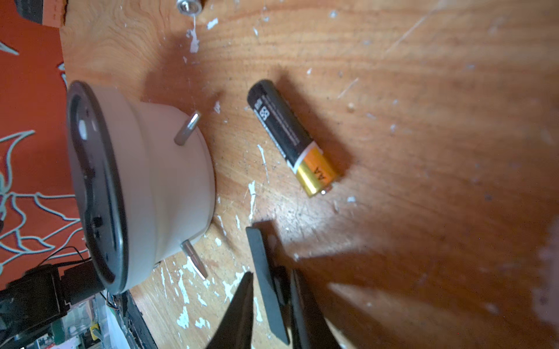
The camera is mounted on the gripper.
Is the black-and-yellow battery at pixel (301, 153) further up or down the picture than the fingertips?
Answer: Up
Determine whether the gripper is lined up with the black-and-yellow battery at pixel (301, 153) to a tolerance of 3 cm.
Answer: No
